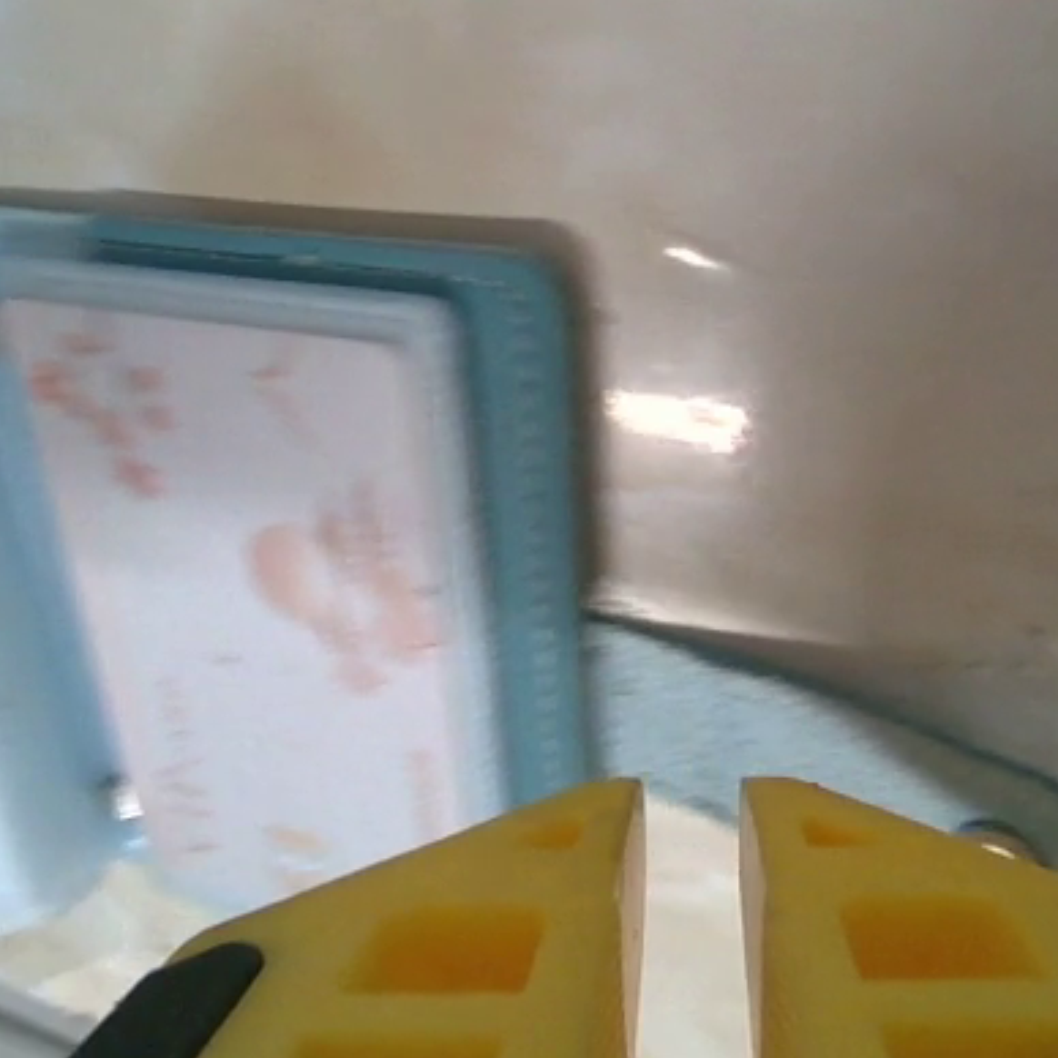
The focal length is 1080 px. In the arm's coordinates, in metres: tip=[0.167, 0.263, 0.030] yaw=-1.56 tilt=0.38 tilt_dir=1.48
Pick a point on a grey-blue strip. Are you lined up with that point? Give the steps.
Grey-blue strip: at (773, 753)
Where the gripper would land: (771, 678)
Error right in the picture ≈ 0.000 m
Error up in the picture ≈ -0.010 m
Picture right, in the arm's axes = (cos(yaw), sin(yaw)) = (cos(-1.56), sin(-1.56)) = (0.011, -1.000)
Picture up, in the arm's axes = (-sin(yaw), cos(yaw)) = (1.000, 0.011)
Move = error right * picture right + error up * picture up = 0.000 * (0.011, -1.000) + (-0.010) * (1.000, 0.011) = (-0.010, 0.000) m
Goal = tip + move = (0.167, 0.263) + (-0.010, 0.000) = (0.157, 0.263) m
Distance to move = sqrt((-0.010)^2 + 0.000^2) = 0.010 m
Lined up (within 0.02 m)? 0.010 < 0.02, so yes
